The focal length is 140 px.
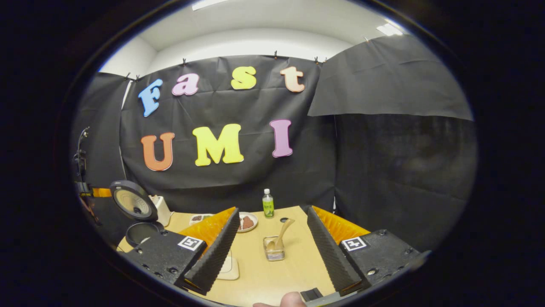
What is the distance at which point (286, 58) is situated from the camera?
1.005 metres

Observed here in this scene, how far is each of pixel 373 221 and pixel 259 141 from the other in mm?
1058

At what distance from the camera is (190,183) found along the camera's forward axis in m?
0.831

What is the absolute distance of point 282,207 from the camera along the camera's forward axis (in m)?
1.032

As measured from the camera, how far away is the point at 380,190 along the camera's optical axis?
0.648m

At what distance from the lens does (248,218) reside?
2.425 feet

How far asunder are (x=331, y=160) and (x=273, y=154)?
0.487m

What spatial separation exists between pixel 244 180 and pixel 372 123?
0.994m

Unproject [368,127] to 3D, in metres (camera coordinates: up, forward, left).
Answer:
(0.214, 0.736, -0.637)

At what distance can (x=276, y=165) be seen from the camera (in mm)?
1014

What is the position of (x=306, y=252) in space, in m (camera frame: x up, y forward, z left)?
(-0.466, 0.429, -0.142)

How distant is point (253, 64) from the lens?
92.8 cm

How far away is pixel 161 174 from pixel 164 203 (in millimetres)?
242

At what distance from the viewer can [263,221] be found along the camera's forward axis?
71.5 centimetres

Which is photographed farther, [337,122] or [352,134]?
[337,122]

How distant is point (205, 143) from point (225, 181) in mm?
343

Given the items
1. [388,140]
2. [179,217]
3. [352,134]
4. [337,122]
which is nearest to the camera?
[388,140]

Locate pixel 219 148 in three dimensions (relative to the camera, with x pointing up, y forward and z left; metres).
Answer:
(0.062, 0.908, 0.383)

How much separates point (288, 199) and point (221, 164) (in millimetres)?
600

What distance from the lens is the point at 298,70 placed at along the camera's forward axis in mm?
1035

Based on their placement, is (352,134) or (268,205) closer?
(268,205)

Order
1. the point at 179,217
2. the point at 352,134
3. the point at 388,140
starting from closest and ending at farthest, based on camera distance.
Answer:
the point at 388,140 → the point at 179,217 → the point at 352,134

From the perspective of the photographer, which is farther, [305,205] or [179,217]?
[305,205]
